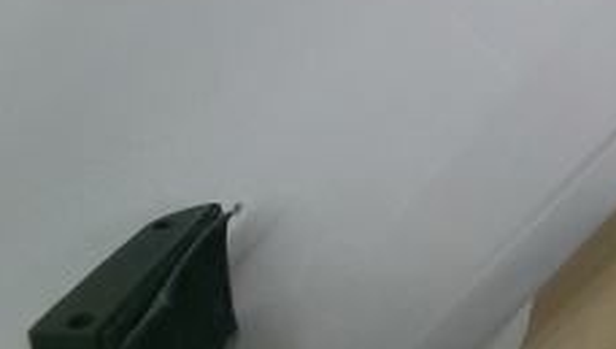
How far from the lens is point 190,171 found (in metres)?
0.096

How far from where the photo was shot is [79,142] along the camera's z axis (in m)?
0.099

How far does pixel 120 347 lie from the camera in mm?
65

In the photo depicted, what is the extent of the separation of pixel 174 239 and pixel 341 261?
3.5 centimetres

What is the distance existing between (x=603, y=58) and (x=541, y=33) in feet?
0.043

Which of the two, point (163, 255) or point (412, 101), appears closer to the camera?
point (163, 255)

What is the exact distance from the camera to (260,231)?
92 mm

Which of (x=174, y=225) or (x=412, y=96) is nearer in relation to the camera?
(x=174, y=225)

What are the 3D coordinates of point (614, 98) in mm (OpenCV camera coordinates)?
(59, -15, 106)

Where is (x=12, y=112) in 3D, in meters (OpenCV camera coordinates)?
(-0.046, -0.010, 0.101)

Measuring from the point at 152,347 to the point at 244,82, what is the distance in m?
0.048

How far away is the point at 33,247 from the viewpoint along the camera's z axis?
110 mm

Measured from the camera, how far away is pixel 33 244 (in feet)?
0.360

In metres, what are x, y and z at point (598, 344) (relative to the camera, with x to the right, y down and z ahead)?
(0.134, 0.079, 0.251)

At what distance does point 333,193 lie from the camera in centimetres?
10.9

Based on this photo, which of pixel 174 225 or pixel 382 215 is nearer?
pixel 174 225

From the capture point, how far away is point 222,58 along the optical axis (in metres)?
0.100

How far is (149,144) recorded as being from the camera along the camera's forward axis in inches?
3.85

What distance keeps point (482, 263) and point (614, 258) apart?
0.198 meters

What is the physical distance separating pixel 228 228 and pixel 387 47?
4.9cm

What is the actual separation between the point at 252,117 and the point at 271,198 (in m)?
0.017
